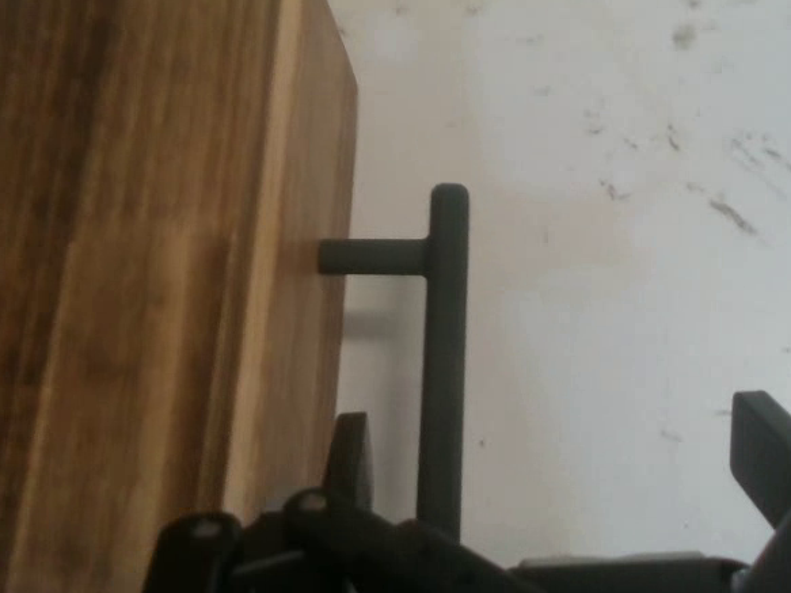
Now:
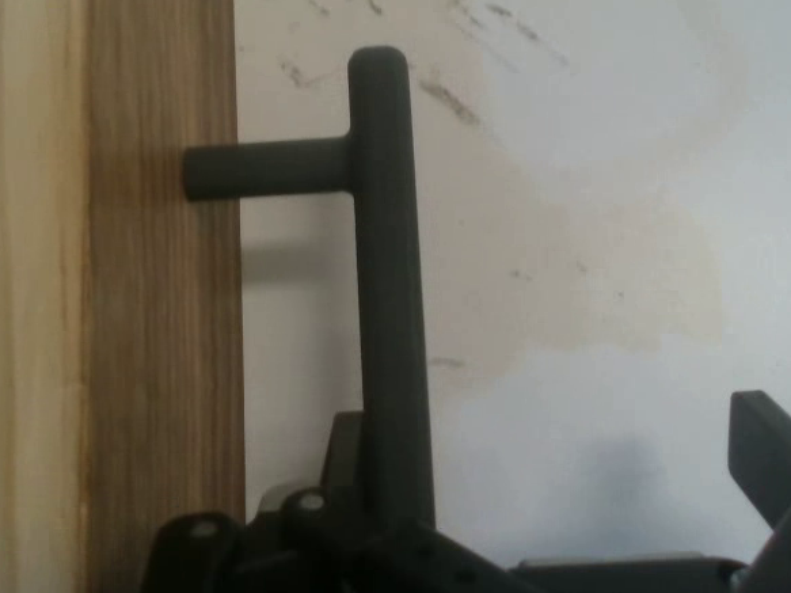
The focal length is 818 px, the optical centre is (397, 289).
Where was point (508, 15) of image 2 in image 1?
[780, 158]
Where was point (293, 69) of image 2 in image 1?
[610, 186]
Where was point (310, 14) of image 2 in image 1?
[623, 147]
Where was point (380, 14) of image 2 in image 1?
[679, 150]
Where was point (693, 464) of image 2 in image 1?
out of view
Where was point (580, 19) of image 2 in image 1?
out of view
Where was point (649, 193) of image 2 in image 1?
out of view
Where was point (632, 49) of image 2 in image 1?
out of view
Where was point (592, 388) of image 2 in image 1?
out of view
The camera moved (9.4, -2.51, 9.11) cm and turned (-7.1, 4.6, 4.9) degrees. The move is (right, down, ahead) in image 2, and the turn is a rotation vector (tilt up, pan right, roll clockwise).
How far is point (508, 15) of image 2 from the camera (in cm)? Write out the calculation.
Match in image 1: (780, 158)
Lens distortion: small
Corrected for the turn = (780, 158) rotated by (7.1, -4.6, -4.9) degrees = (696, 28)
Disparity in x = 696 - 508 = 188 px
Pixels from centre = 696 - 397 = 299 px
Depth = (focal length · move right - pixels from centre · move ahead) / disparity = (818 · 9.4 - 299 · 9.11) / 188 = (7689.2 - 2723.89) / 188 = 4965.31 / 188 = 26.4 cm
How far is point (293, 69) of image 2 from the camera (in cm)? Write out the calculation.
Match in image 1: (610, 186)
Lens distortion: small
Corrected for the turn = (610, 186) rotated by (7.1, -4.6, -4.9) degrees = (532, 68)
Disparity in x = 532 - 293 = 239 px
Pixels from centre = 532 - 397 = 135 px
Depth = (focal length · move right - pixels from centre · move ahead) / disparity = (818 · 9.4 - 135 · 9.11) / 239 = (7689.2 - 1229.85) / 239 = 6459.35 / 239 = 27.0 cm
